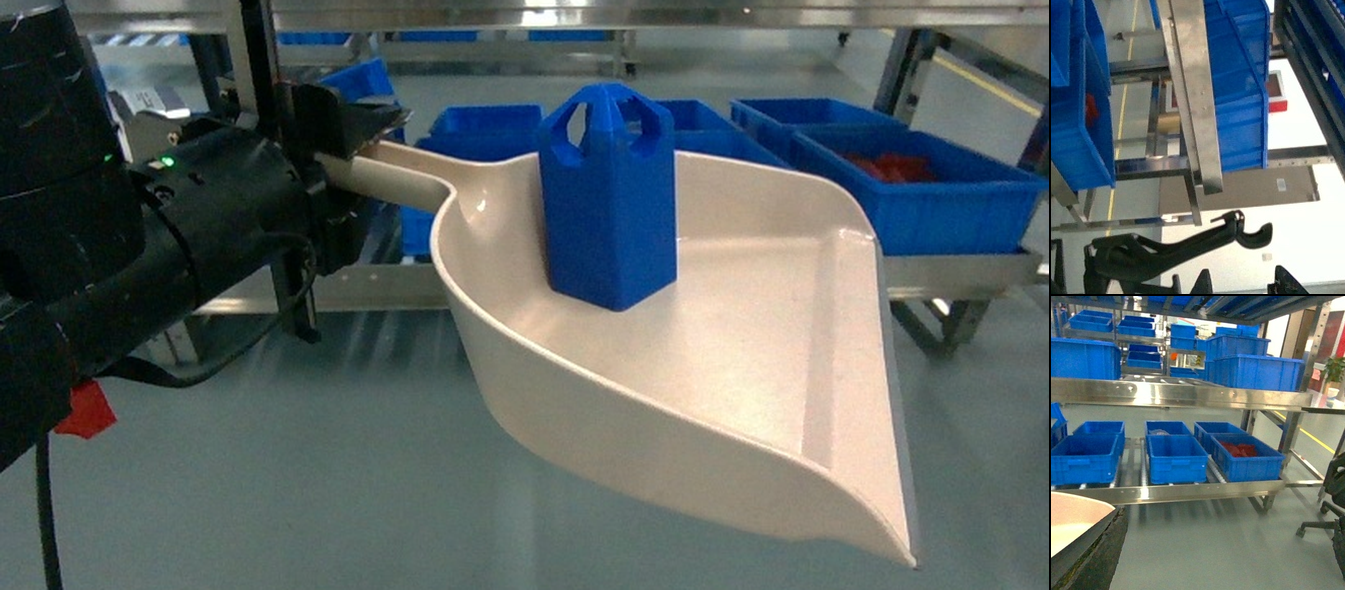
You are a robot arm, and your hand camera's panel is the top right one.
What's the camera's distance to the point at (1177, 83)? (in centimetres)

114.5 cm from the camera.

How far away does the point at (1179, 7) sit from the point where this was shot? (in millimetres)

Around 959 mm.

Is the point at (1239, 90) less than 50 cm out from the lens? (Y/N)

N

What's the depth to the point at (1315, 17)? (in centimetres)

Around 174.2 cm.

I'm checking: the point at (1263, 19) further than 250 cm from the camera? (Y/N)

N

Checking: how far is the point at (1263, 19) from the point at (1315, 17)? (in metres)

Straight line: 0.267 m.

